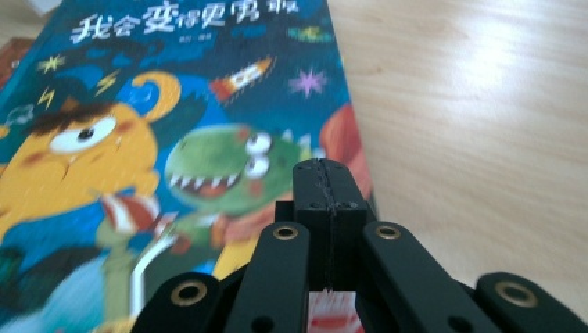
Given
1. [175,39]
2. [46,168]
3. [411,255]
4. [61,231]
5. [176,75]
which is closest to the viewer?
[411,255]

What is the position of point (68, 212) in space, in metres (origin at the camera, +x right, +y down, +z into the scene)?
(-0.105, 0.022, 0.139)

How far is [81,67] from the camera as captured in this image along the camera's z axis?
20.0 centimetres

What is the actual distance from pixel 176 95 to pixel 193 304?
151mm

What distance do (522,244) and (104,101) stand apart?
23.8 centimetres

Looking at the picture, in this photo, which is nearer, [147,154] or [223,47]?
[147,154]

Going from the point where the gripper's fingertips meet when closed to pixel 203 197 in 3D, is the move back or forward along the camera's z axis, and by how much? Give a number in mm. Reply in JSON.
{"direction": "forward", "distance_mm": 27}

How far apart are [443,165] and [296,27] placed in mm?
133

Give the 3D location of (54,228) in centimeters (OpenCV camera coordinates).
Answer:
(-10.8, 2.8, 13.5)

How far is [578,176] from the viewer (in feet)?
0.522

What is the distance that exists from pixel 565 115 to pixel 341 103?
0.457ft

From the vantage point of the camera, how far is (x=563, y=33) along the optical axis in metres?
0.222

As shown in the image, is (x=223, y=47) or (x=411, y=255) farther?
(x=223, y=47)

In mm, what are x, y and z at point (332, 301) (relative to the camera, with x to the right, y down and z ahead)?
(15, 51, 114)

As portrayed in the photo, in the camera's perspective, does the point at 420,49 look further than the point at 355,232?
Yes

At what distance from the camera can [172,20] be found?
224 millimetres

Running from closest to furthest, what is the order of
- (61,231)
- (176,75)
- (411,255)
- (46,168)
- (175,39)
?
1. (411,255)
2. (61,231)
3. (46,168)
4. (176,75)
5. (175,39)

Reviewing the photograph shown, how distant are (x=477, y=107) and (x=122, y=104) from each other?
0.219m

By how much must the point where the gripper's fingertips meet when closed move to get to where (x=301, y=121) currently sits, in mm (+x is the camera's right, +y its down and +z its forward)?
(-4, -30, 49)

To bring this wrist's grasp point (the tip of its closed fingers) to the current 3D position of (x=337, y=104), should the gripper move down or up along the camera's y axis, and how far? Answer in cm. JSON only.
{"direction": "up", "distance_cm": 4.1}

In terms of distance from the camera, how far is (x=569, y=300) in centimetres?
12.9

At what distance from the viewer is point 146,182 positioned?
14.5 cm

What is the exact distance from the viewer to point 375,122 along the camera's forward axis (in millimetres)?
192

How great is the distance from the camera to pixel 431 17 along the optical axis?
0.248 metres

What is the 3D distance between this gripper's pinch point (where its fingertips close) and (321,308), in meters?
0.048

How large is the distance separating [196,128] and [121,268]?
0.076 m

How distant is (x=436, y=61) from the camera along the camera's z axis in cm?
21.8
